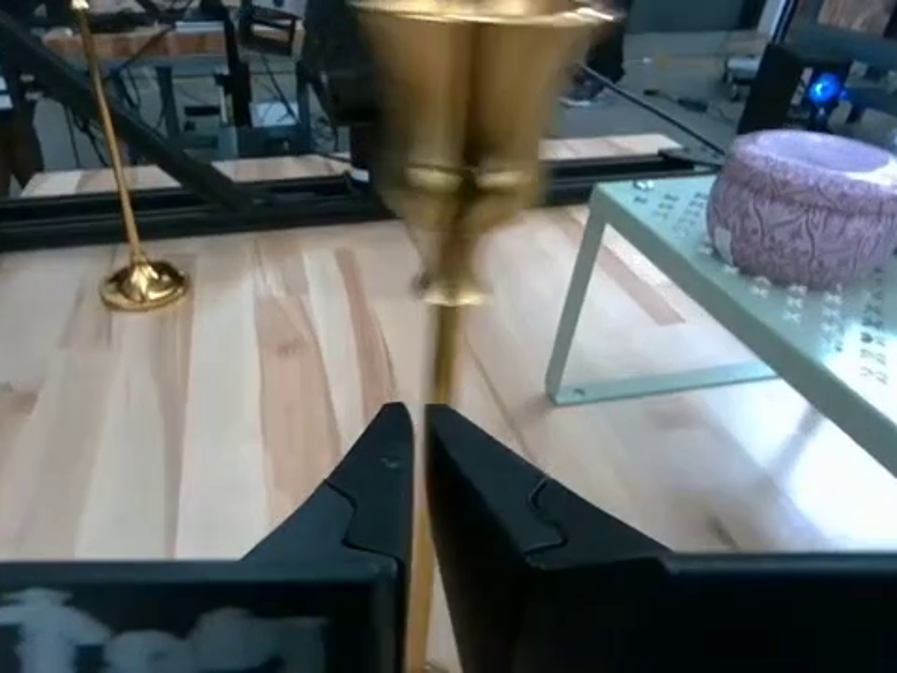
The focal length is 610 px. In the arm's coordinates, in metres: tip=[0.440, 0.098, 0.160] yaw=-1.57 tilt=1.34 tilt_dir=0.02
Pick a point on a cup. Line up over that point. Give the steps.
Cup: at (477, 113)
Going straight down, the gripper lands: below the image
Offset right in the image ≈ 0.009 m
Offset up in the image ≈ 0.014 m
Image right, in the arm's axes = (cos(yaw), sin(yaw)) = (cos(-1.57), sin(-1.57)) = (0.001, -1.000)
Image up, in the arm's axes = (-sin(yaw), cos(yaw)) = (1.000, 0.001)
Move = offset right · image right + offset up · image up = 0.009 · (0.001, -1.000) + 0.014 · (1.000, 0.001) = (0.014, -0.009) m
Target = tip + move = (0.440, 0.098) + (0.014, -0.009) = (0.454, 0.089) m
Length of the move = √(0.014² + (-0.009)²) = 0.017 m
Lined up before moving (within 0.02 m)? 0.017 < 0.02, so yes
